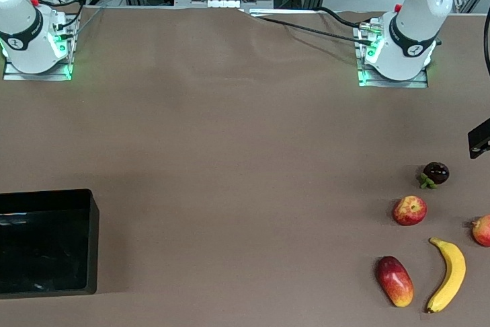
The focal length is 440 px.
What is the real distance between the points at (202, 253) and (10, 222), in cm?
49.7
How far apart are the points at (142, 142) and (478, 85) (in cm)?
96.7
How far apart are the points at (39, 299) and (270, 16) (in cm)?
102.7
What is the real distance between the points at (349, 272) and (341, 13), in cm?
79.7
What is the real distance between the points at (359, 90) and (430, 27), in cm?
22.4
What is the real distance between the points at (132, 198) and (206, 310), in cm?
35.3
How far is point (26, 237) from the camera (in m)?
1.101
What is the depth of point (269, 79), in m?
1.255
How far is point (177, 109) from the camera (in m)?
1.225
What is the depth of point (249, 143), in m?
1.190
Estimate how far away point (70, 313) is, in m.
1.046
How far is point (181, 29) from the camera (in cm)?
130.0
